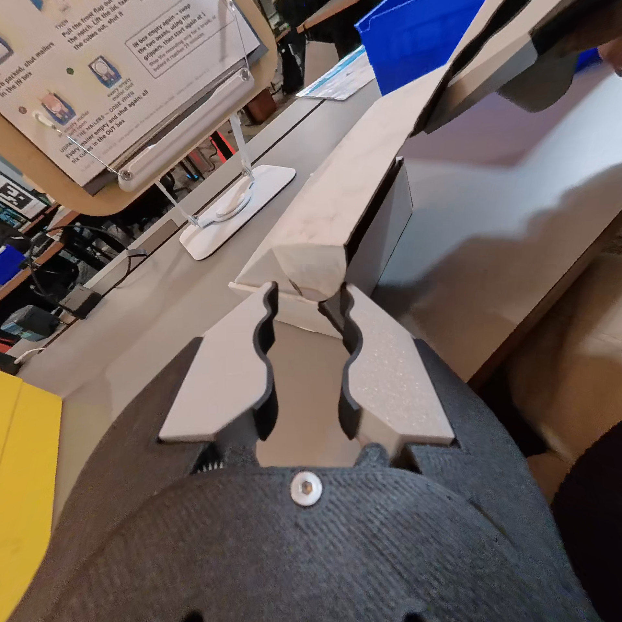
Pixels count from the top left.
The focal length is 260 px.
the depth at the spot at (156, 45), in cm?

It's roughly 29.5cm from the lens.

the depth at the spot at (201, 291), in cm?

It's roughly 36.0cm from the lens.

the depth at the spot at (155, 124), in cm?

It's roughly 30.6cm from the lens.

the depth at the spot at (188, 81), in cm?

It's roughly 31.0cm from the lens.

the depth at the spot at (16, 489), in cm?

It's roughly 23.7cm from the lens.

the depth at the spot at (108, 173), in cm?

It's roughly 30.0cm from the lens.

